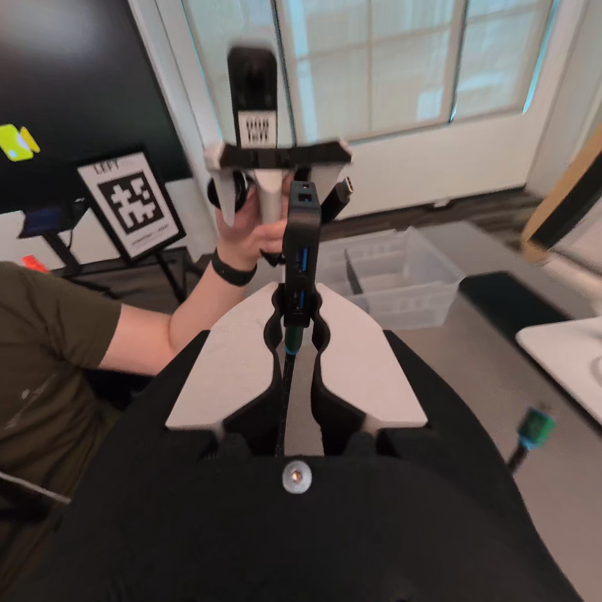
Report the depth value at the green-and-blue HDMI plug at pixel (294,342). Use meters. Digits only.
0.138
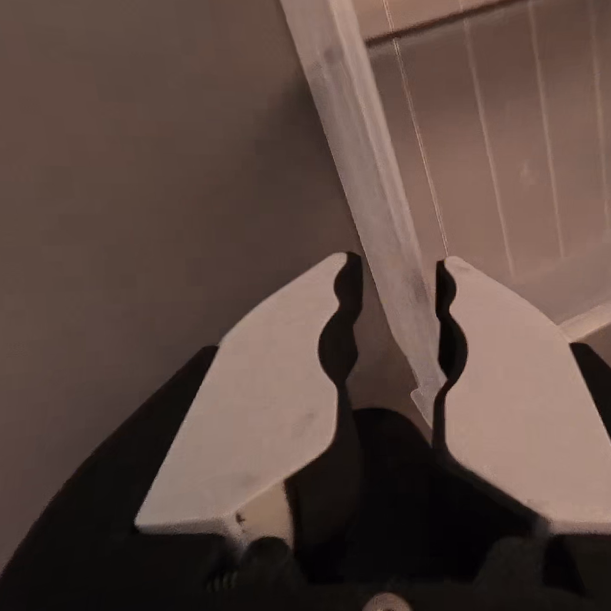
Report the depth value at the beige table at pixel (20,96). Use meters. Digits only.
0.183
